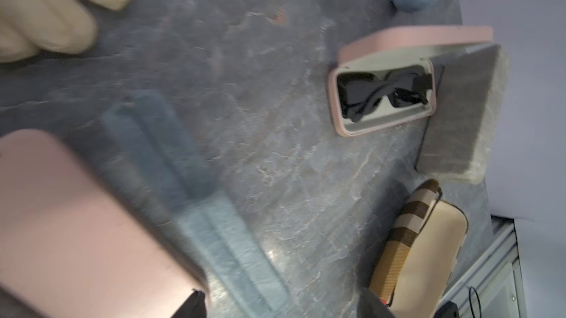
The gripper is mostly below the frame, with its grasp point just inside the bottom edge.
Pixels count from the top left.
Query: What's the distance from the claw tips to the grey stone-patterned block seen at (459,132) in cm?
Result: about 30.4 cm
Query: Am I to the right of the cream glove, meaning I should slide left?
Result: yep
Query: For alignment with the cream glove, how much vertical motion in the tool frame does the gripper need in cm?
Result: up: 10.2 cm
